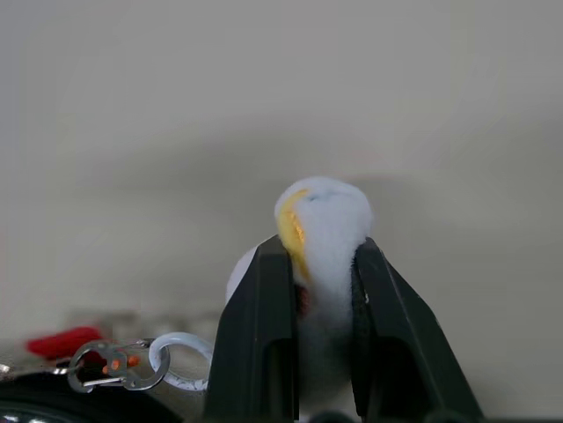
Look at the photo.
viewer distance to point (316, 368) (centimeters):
7.0
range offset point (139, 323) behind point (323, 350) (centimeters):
5.6
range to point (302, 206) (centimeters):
7.9
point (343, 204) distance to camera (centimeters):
8.0
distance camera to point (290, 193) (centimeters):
8.9
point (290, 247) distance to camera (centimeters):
7.5
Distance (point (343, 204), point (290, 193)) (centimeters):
1.5
